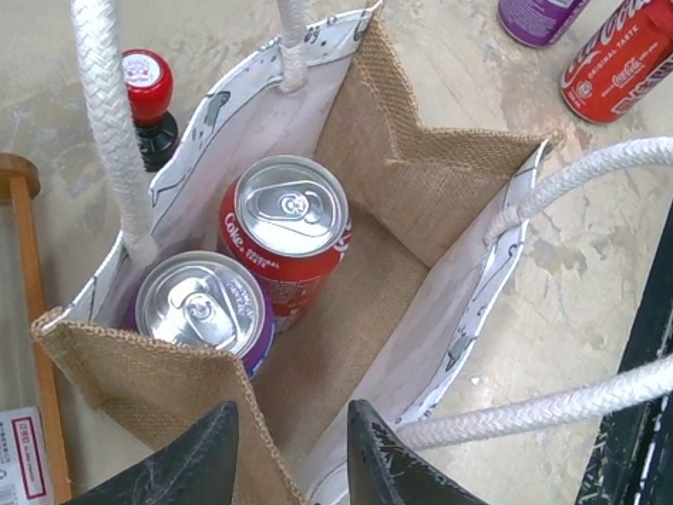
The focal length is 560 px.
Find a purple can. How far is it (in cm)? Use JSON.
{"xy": [199, 300], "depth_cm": 23.6}
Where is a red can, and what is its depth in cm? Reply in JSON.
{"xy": [668, 17], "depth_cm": 38.1}
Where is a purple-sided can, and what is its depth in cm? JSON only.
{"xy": [538, 3], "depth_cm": 44.9}
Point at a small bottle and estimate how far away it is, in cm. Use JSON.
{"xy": [150, 77], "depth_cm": 31.2}
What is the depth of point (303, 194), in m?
0.262
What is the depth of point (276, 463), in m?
0.191
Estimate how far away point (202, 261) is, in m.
0.245
